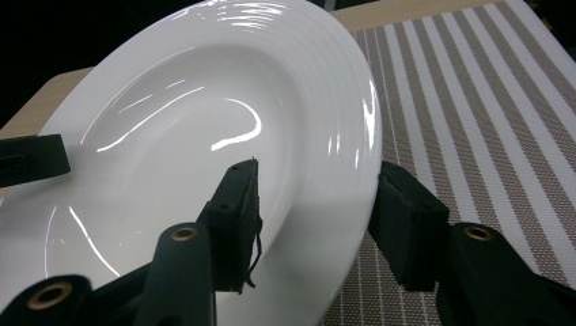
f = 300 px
Which is the far one, the spot at (276, 148) or the placemat located at (477, 102)?

the placemat located at (477, 102)

I'm trying to tell which is farther from the camera, the spot at (193, 258) or the spot at (232, 131).

the spot at (232, 131)

Ranking the spot at (552, 227) and the spot at (294, 107) by distance from the camera, which comes out farther?

the spot at (552, 227)

Checking: how far is the spot at (302, 68) from the placemat located at (477, 102)? (in inches)

8.7 in

I'd like the distance from the camera to the spot at (439, 242). (in inches)

2.8 in

What's the depth to the spot at (302, 68)? (in inches)

4.8 in

